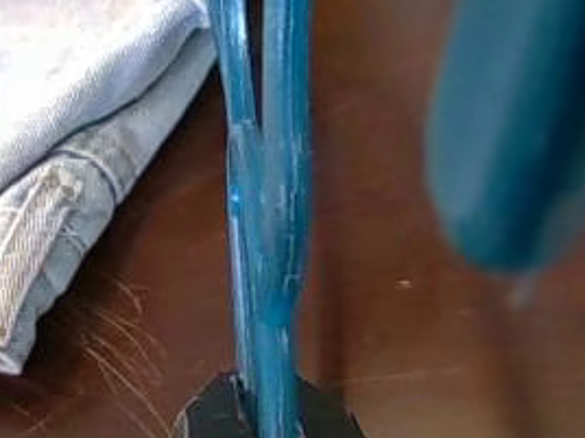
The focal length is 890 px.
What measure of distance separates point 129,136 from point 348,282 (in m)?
0.089

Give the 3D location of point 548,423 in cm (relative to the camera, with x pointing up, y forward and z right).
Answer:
(-4.0, 17.2, 4.9)

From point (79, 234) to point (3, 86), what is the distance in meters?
0.074

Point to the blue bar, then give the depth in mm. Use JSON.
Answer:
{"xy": [269, 203], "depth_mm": 93}

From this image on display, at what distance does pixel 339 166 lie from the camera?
243mm

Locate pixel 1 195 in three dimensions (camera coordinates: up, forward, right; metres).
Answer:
(0.007, 0.249, -0.085)

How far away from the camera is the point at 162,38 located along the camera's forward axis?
0.864 feet

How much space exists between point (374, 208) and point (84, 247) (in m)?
0.083

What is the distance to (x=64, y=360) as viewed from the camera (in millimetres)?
234

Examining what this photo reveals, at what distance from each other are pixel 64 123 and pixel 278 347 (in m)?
0.179

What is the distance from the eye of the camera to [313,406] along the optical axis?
92 millimetres

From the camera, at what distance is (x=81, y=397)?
0.224 meters

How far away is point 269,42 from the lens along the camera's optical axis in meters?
0.094

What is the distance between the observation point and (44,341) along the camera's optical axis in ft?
0.792

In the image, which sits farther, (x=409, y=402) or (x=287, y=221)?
(x=409, y=402)

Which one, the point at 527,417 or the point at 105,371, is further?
the point at 105,371

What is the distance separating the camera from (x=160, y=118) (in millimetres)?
273

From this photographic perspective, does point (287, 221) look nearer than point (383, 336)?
Yes
